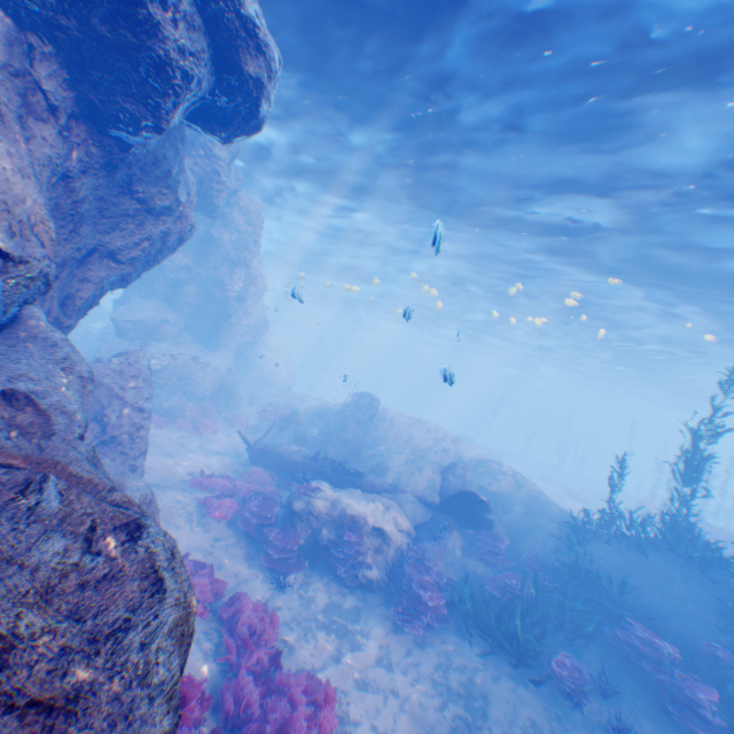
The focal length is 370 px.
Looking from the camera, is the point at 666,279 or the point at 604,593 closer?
the point at 604,593

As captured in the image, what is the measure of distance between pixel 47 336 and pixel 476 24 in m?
10.4

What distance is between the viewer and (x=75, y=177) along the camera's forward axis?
6453 millimetres

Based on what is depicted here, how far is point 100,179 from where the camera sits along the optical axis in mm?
7117

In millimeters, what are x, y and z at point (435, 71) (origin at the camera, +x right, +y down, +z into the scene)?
(1750, -7575, 9414)

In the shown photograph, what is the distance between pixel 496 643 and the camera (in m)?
9.12

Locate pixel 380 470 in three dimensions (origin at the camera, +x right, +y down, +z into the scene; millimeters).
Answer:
(534, 4200, 14852)

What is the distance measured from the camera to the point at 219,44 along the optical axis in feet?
20.1

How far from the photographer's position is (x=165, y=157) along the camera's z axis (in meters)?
8.27

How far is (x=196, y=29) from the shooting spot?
5836 mm

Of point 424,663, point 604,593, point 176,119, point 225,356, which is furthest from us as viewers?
point 225,356

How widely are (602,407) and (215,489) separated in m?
83.5

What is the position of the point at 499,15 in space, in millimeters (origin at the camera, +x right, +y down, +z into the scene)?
(2761, -7326, 7648)

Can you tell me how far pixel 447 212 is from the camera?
1625 centimetres

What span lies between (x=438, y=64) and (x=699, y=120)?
6.30 metres

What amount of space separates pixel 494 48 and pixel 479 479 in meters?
14.9

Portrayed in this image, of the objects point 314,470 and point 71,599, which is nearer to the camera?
point 71,599

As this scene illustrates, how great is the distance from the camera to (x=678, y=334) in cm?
2259

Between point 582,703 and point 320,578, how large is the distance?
6.81 metres

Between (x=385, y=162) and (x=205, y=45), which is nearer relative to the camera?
(x=205, y=45)

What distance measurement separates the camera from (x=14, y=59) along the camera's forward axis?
5.13 meters

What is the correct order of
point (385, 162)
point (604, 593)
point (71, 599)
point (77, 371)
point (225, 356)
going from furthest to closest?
1. point (225, 356)
2. point (385, 162)
3. point (604, 593)
4. point (77, 371)
5. point (71, 599)

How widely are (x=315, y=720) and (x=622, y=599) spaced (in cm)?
903
